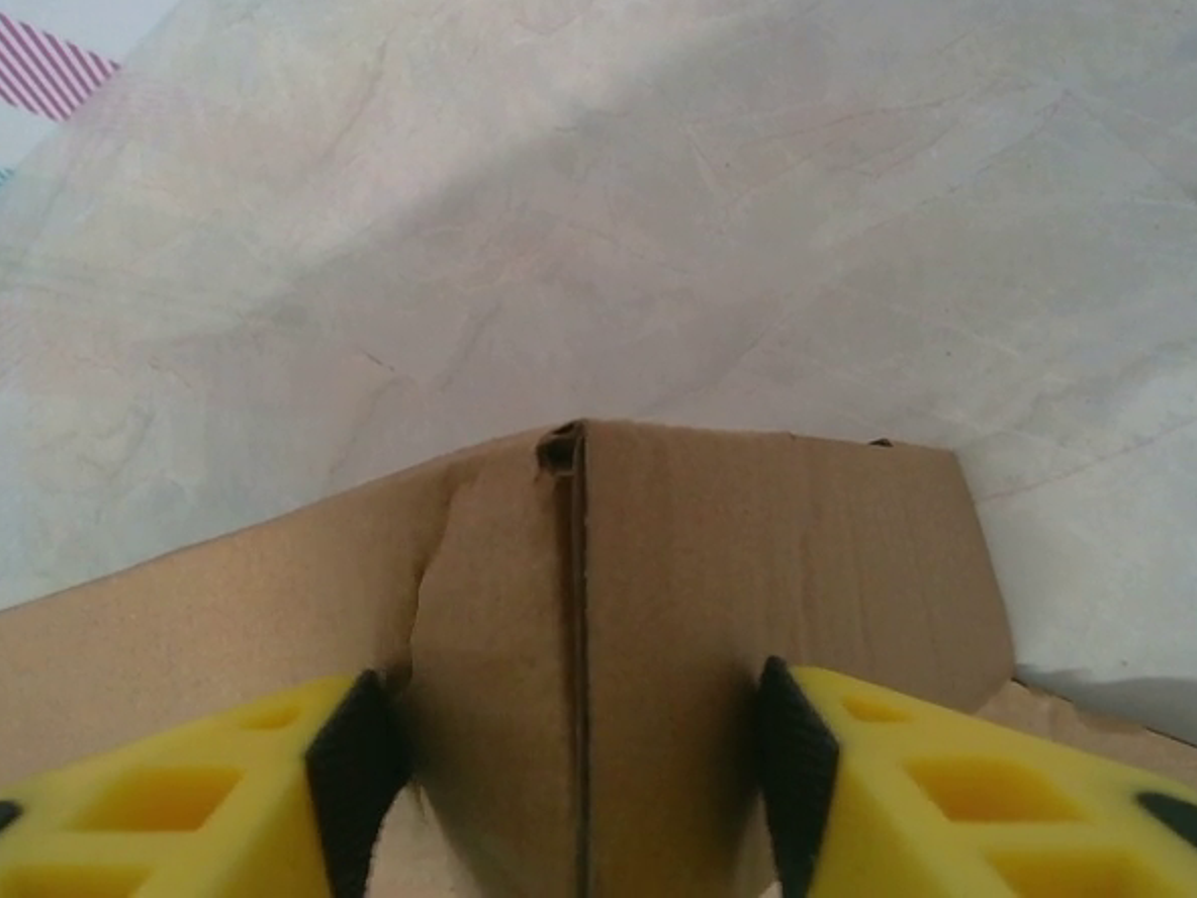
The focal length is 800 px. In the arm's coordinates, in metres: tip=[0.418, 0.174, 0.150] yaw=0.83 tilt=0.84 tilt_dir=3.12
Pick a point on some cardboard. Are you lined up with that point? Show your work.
Cardboard: pixel (571, 595)
Where the gripper would land if lowered straight down: (567, 715)
Gap right in the picture ~ 0.009 m
Gap up in the picture ~ 0.015 m
Picture right, in the arm's axes = (cos(yaw), sin(yaw)) = (cos(0.83), sin(0.83)) = (0.675, 0.738)
Picture up, in the arm's axes = (-sin(yaw), cos(yaw)) = (-0.738, 0.675)
Move = gap right * picture right + gap up * picture up = 0.009 * (0.675, 0.738) + 0.015 * (-0.738, 0.675) = (-0.005, 0.017) m
Goal = tip + move = (0.418, 0.174) + (-0.005, 0.017) = (0.413, 0.191) m
Length of the move = sqrt((-0.005)**2 + 0.017**2) = 0.018 m
Lined up (within 0.02 m)? 0.018 < 0.02, so yes
